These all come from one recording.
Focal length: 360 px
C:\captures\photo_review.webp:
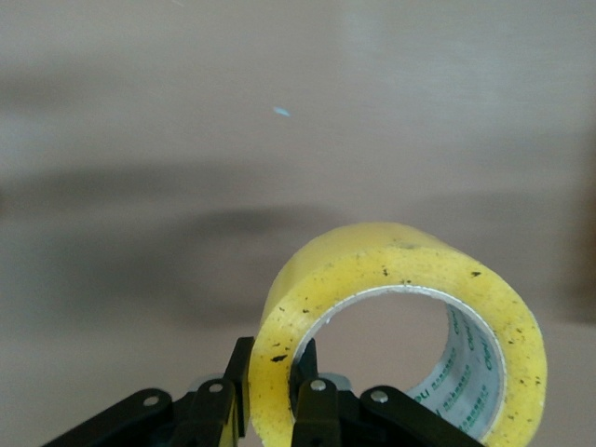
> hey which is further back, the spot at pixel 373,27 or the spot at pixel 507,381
the spot at pixel 373,27
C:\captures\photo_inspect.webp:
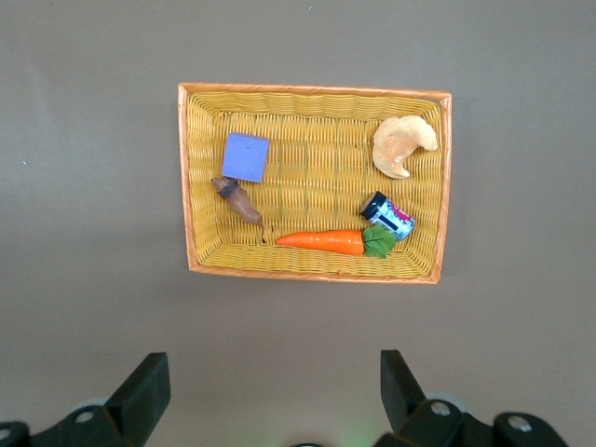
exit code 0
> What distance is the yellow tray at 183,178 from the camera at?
around 52.8 cm
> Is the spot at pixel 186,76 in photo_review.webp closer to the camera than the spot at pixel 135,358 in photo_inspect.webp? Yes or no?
yes
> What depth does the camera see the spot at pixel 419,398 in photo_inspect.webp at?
around 11.4 cm
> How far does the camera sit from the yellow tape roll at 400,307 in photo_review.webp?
around 34.7 cm
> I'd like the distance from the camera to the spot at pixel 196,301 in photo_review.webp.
around 35.4 cm
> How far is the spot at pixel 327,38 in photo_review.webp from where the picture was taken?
around 29.2 cm
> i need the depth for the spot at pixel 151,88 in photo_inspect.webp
around 58.1 cm
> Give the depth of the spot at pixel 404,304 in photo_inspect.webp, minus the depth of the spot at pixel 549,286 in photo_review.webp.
29.3 cm
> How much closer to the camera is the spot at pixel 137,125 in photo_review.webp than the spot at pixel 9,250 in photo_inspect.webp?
32.5 cm
